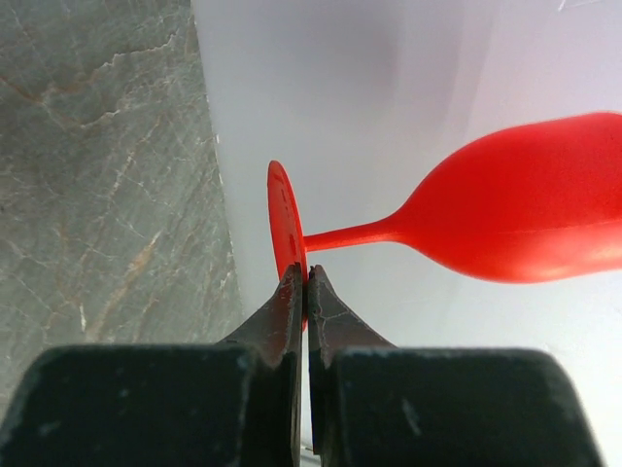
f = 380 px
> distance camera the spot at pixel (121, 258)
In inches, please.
about 8.2 in
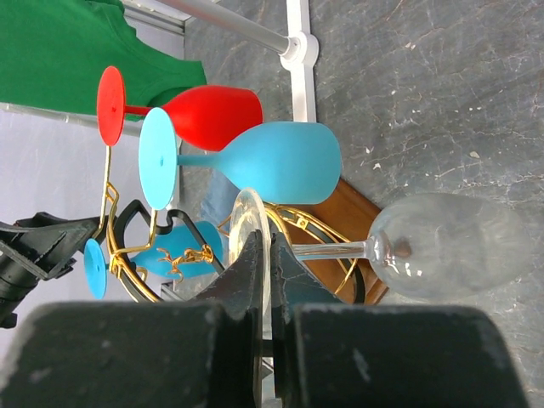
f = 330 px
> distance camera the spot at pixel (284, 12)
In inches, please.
about 21.6 in
